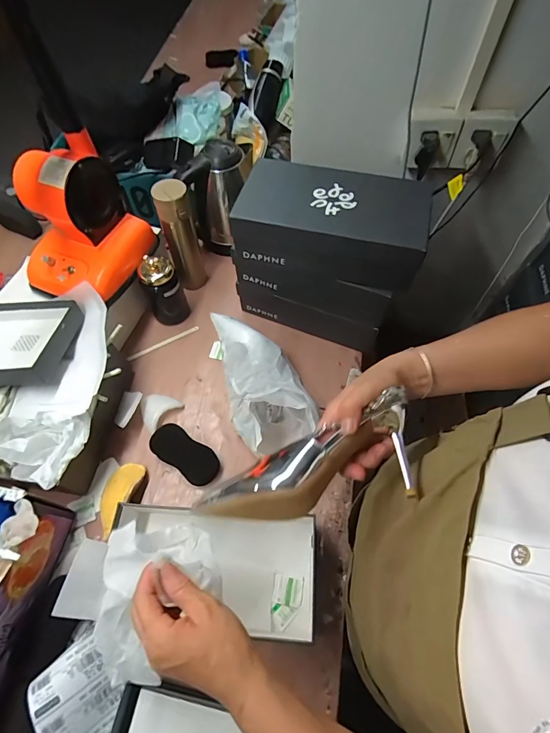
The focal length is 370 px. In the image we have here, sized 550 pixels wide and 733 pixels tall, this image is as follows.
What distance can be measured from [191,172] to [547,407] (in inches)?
28.86

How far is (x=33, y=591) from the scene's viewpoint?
546 millimetres

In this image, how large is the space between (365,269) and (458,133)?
0.318 metres

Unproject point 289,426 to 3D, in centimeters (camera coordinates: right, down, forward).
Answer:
(2.6, 10.9, 68.3)

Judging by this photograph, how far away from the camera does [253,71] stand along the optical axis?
108.1 cm

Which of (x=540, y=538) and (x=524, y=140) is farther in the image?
(x=524, y=140)

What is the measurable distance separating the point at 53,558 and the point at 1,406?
0.828 ft

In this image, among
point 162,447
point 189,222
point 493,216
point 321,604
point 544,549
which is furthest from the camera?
point 493,216

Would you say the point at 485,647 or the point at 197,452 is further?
the point at 197,452

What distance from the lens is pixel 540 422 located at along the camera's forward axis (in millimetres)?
249

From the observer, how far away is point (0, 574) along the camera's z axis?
47.0 centimetres

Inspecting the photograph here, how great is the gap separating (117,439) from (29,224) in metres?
0.595

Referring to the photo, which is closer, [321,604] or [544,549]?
[544,549]

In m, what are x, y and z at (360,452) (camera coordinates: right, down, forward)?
(0.088, 0.089, 0.383)

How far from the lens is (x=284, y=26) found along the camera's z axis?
2.896 feet

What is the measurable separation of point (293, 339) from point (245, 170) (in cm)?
37.2

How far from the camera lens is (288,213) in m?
0.559

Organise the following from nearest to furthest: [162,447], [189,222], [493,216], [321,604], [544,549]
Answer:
[544,549]
[321,604]
[162,447]
[189,222]
[493,216]

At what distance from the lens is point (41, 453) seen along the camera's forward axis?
59.0 centimetres

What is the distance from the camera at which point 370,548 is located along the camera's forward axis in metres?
0.427

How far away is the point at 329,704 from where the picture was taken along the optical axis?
0.504 m

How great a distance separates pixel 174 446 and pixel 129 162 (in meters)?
0.656

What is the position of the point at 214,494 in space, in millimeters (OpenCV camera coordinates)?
(-60, 126, 366)
